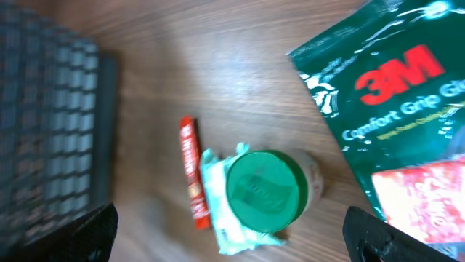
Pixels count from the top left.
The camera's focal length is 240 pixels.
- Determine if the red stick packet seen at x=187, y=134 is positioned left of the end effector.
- Yes
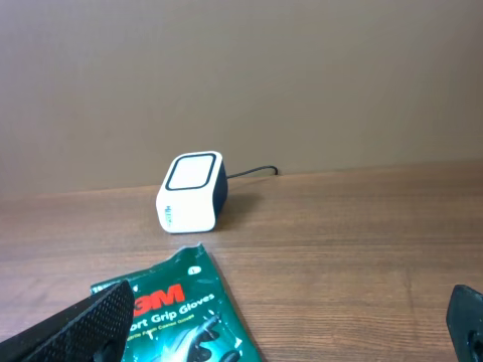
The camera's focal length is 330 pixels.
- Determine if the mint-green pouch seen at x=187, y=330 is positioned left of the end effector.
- Yes
